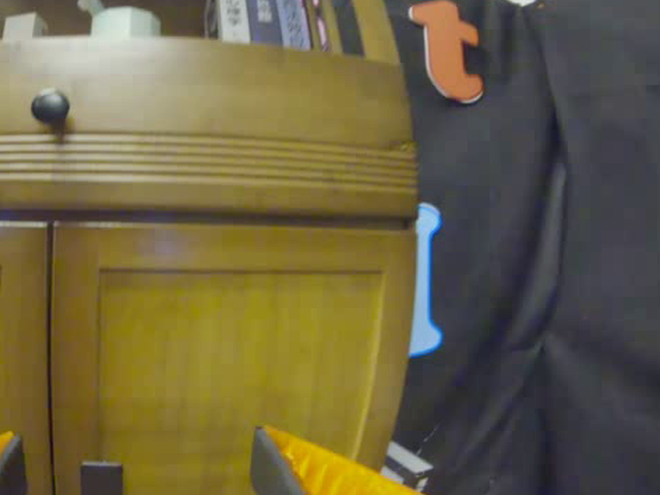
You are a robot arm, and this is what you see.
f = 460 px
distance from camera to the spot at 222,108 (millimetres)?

About 273mm.

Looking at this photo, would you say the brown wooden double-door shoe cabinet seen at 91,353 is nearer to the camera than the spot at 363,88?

Yes.

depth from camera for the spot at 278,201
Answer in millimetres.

About 287mm.

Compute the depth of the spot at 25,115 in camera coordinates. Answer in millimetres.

About 217mm.

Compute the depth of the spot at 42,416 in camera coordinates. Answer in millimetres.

About 226mm.

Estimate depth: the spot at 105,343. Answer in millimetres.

About 245mm.

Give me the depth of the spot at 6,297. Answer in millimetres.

About 216mm.

